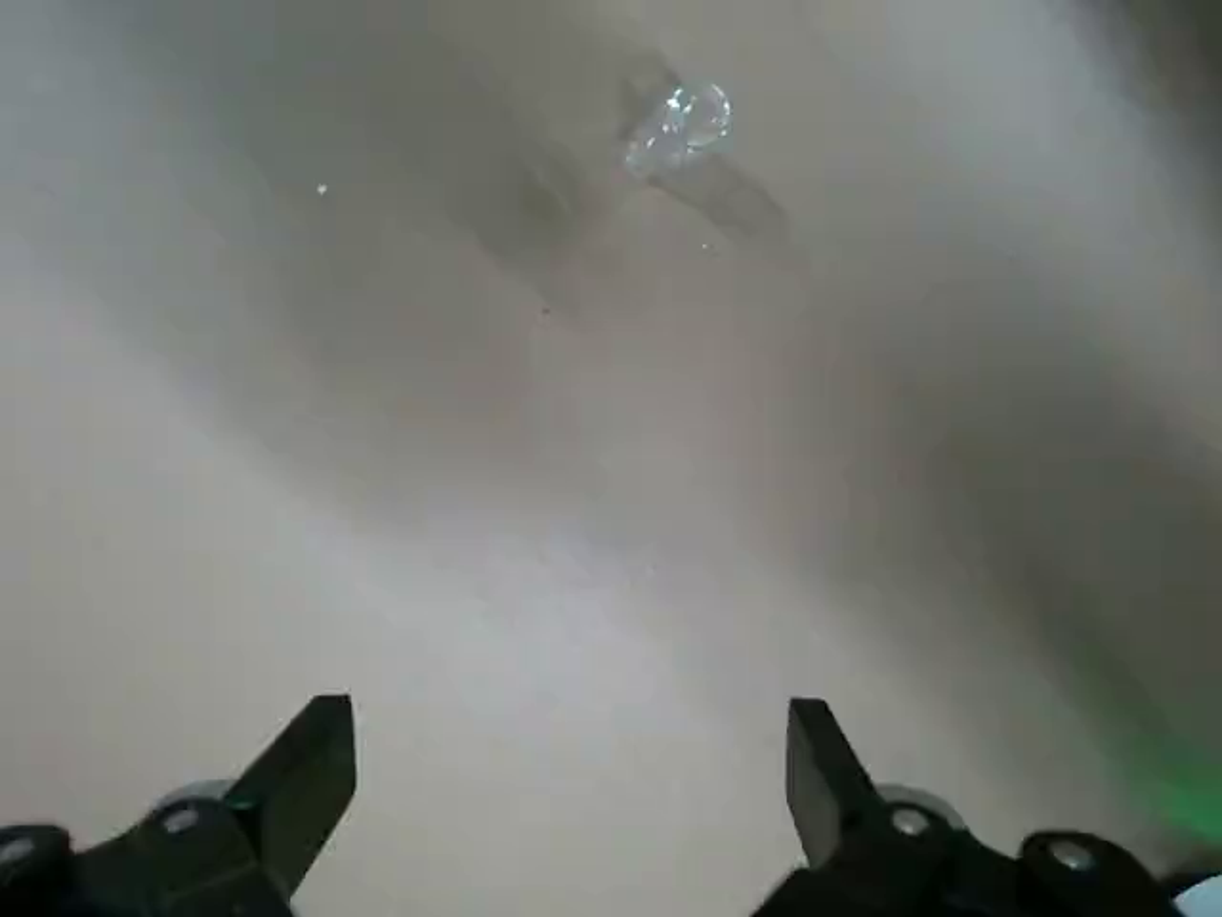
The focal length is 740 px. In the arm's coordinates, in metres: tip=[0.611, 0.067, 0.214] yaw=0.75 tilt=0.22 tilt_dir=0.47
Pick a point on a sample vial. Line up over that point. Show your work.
Sample vial: pixel (678, 128)
Spot straight below the gripper: (514, 493)
Error right in the picture ≈ 0.081 m
Error up in the picture ≈ 0.171 m
Picture right, in the arm's axes = (cos(yaw), sin(yaw)) = (cos(0.75), sin(0.75)) = (0.732, 0.682)
Picture up, in the arm's axes = (-sin(yaw), cos(yaw)) = (-0.682, 0.732)
Move = error right × picture right + error up × picture up = 0.081 × (0.732, 0.682) + 0.171 × (-0.682, 0.732) = (-0.057, 0.180) m
New position = tip + move = (0.611, 0.067) + (-0.057, 0.180) = (0.554, 0.247) m
Distance to move = √((-0.057)² + 0.180²) = 0.189 m
Already lined up (within 0.02 m)? 0.189 ≥ 0.02, so no
